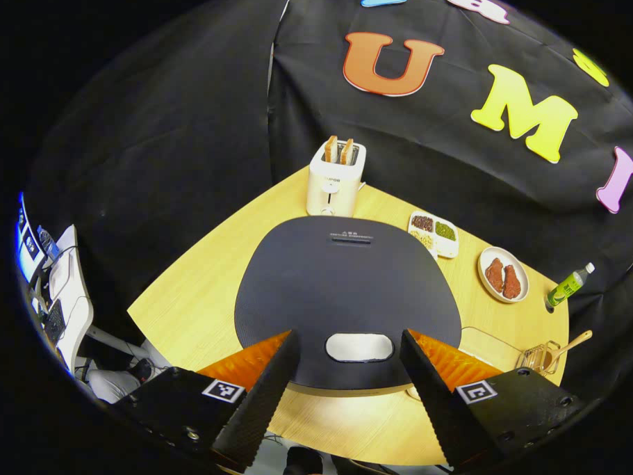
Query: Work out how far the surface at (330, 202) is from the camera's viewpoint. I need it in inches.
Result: 18.2
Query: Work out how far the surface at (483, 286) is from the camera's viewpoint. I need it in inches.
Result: 15.3
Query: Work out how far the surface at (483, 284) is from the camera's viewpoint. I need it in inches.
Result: 15.4
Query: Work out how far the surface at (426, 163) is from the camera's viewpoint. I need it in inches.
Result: 23.9
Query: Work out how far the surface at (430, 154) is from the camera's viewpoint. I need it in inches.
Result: 22.9
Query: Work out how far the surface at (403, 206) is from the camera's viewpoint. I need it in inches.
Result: 22.6
